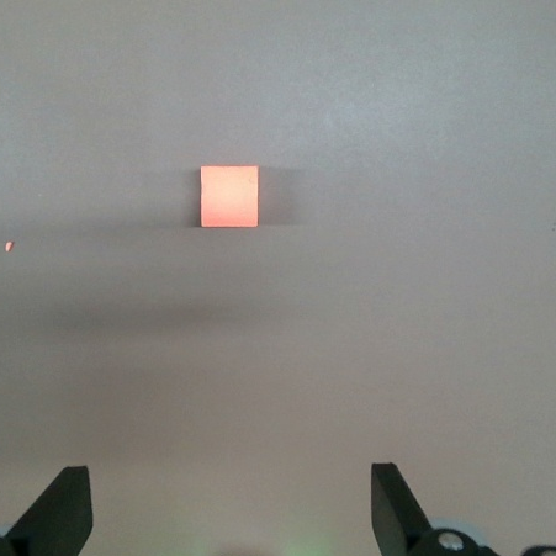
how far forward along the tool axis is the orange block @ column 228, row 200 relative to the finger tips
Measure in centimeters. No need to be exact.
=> 35 centimeters
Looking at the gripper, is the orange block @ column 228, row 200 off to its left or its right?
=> Left
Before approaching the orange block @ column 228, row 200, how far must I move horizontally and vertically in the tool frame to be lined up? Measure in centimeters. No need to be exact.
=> Left 2 centimeters and up 12 centimeters
